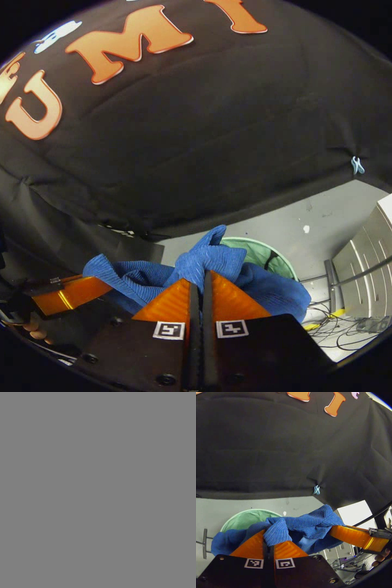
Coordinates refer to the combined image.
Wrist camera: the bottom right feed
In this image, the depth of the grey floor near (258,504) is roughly 105.5cm.
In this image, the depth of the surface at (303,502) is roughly 137.2cm.
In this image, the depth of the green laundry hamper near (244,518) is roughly 44.7cm.
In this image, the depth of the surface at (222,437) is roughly 39.2cm.
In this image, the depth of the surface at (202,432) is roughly 29.5cm.
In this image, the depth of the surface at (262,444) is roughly 56.5cm.
